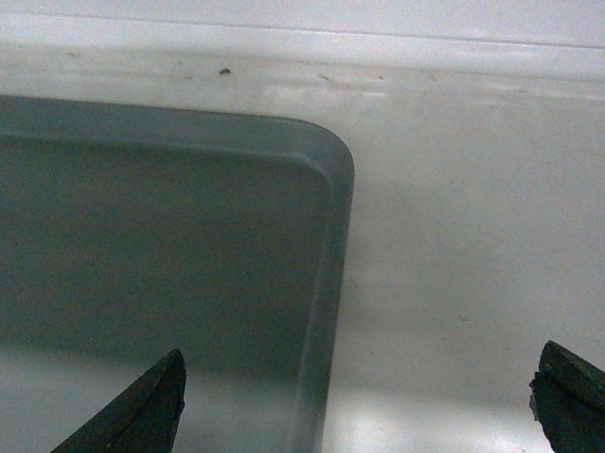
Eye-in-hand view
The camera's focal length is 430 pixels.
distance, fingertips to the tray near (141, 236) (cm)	12
